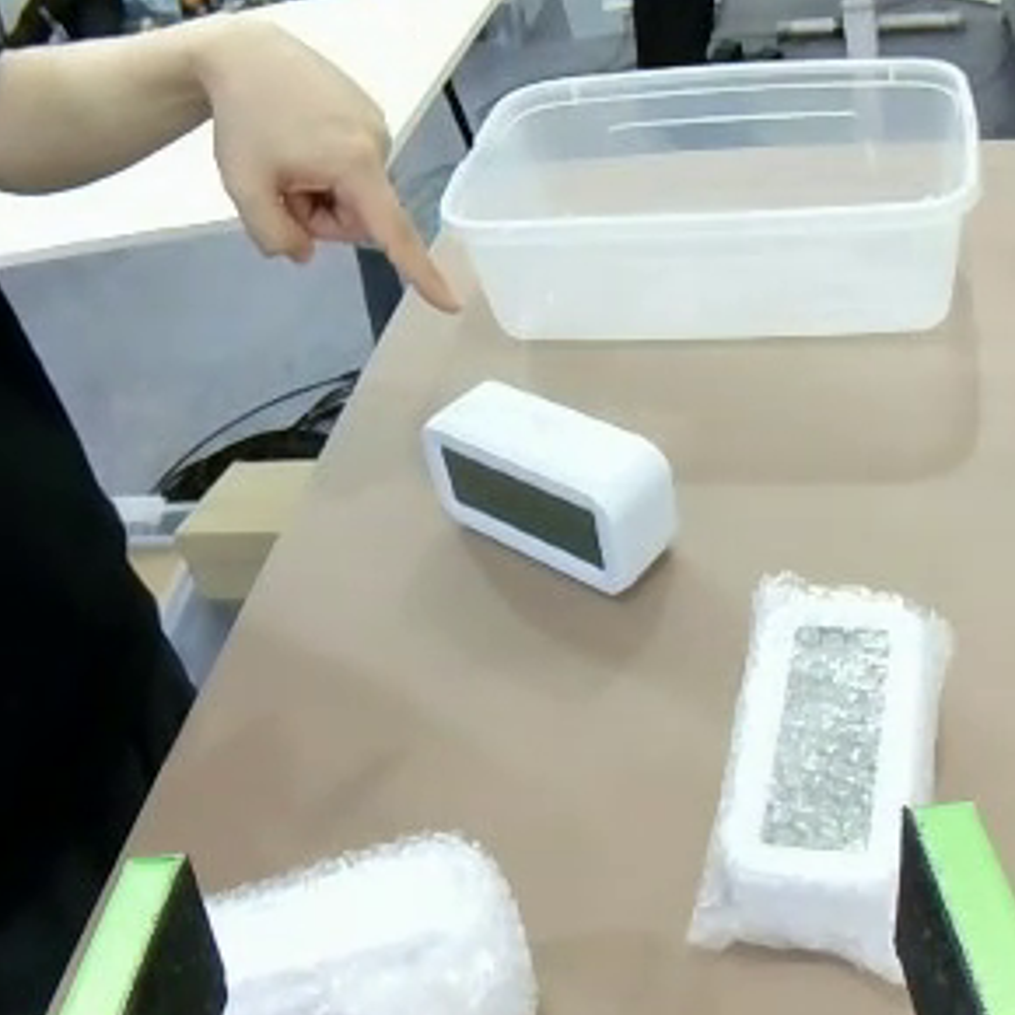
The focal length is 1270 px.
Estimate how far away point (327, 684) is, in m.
0.639
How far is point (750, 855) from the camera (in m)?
0.456
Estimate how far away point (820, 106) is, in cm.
84.2
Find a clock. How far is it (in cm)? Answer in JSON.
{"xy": [544, 477], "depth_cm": 61.8}
